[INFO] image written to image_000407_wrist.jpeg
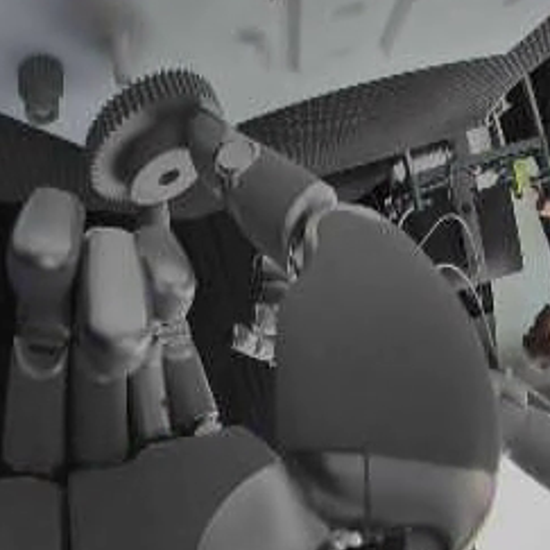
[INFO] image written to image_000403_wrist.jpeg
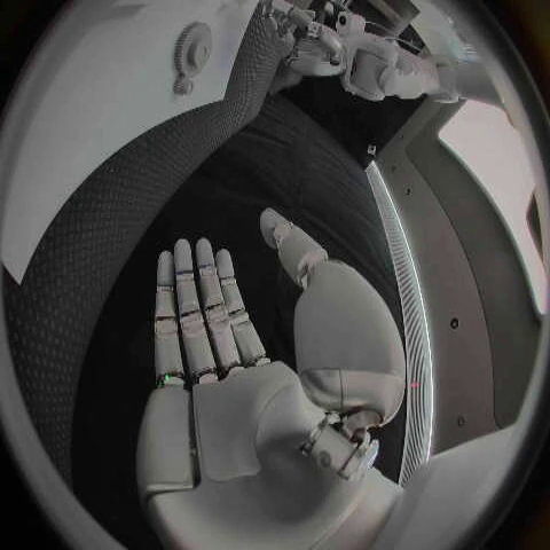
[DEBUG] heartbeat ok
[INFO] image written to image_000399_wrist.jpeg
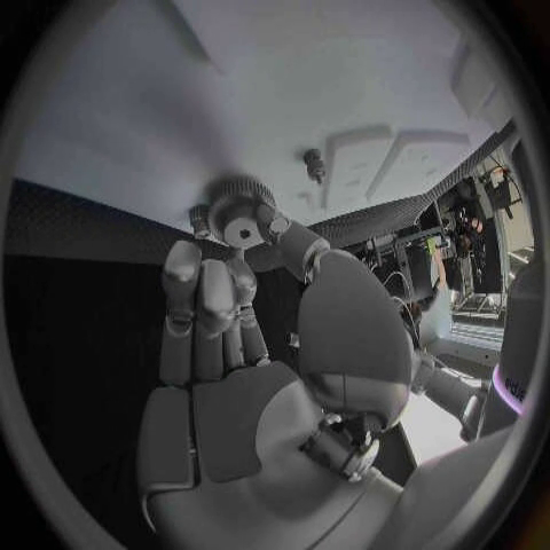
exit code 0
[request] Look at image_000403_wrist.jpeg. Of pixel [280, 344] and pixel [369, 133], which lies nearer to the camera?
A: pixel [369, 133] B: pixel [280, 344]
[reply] B
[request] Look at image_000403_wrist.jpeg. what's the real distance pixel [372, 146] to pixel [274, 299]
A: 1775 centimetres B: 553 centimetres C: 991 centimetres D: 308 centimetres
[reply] D
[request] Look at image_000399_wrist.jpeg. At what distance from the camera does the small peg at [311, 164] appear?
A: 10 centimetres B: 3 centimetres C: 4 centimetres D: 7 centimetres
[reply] A
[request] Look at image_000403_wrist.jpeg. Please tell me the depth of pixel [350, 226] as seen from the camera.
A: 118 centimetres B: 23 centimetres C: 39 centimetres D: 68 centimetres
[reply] A
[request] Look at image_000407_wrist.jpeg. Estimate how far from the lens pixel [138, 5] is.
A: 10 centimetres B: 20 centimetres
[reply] A
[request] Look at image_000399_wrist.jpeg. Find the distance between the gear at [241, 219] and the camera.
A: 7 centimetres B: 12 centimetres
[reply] B
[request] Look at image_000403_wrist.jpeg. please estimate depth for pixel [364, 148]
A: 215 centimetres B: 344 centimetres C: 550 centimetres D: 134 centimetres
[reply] A
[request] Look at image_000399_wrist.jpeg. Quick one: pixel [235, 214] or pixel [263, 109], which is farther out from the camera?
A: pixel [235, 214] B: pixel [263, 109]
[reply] A
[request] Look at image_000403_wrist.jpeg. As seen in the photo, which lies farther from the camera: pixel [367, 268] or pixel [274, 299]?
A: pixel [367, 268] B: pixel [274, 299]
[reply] A
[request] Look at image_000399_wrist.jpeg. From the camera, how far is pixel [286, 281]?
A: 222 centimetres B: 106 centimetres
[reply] A
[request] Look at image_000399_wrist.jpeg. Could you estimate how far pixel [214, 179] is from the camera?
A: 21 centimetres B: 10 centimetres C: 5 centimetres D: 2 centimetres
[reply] B
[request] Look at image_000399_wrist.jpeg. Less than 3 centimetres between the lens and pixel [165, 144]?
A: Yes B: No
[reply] B
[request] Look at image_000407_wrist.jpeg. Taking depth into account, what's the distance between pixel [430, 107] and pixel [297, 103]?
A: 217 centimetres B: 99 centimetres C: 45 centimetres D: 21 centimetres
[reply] D
